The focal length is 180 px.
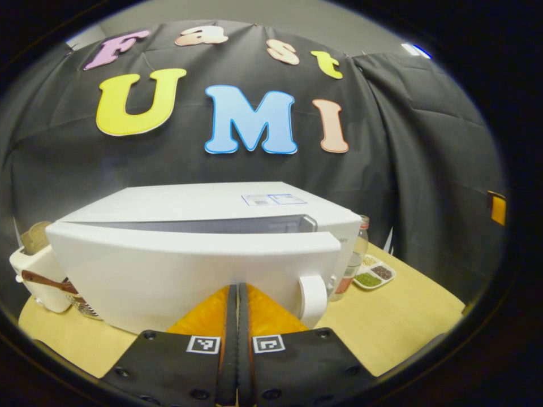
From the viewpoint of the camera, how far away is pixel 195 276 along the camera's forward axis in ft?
0.424

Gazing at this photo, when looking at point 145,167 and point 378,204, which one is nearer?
point 145,167

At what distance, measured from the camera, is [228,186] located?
0.400 m

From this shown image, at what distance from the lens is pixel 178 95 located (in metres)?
0.493

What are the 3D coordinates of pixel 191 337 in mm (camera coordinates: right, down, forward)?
(-33, 73, 57)

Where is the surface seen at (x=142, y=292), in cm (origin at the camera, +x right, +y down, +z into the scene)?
(-12.0, 10.0, 12.1)

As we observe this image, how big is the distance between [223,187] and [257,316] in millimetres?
320

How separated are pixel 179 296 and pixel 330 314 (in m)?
0.364

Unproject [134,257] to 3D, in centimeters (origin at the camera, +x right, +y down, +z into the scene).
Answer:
(-11.2, 5.2, 11.3)

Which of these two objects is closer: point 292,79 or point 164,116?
point 164,116

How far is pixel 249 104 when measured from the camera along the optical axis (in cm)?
60.6

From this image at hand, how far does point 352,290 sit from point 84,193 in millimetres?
936

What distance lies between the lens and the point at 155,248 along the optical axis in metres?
0.117

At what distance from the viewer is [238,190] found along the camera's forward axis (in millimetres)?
350

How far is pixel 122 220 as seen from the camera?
15.3cm

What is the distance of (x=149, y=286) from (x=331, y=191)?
2.623 feet

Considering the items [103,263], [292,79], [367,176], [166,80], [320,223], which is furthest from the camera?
[367,176]

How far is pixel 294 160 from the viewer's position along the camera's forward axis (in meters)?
0.724

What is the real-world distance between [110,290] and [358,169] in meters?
1.006

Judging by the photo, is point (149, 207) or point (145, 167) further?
point (145, 167)

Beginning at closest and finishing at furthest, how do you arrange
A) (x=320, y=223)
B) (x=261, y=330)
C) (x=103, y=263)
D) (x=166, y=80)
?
(x=261, y=330) < (x=103, y=263) < (x=320, y=223) < (x=166, y=80)

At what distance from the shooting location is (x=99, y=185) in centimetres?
40.2

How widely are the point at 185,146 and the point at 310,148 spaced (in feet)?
1.655
